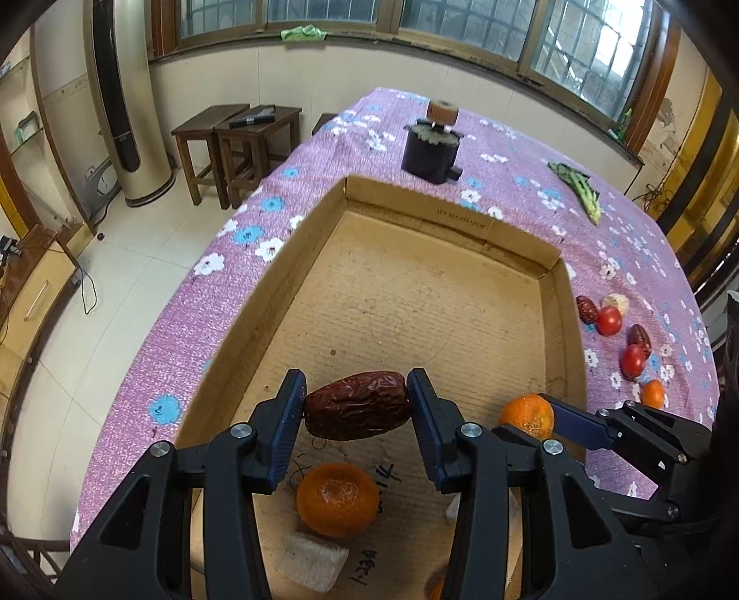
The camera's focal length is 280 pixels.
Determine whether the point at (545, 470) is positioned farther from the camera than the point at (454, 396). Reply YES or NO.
NO
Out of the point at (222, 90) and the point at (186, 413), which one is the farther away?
The point at (222, 90)
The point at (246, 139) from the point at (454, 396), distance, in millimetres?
About 1210 mm
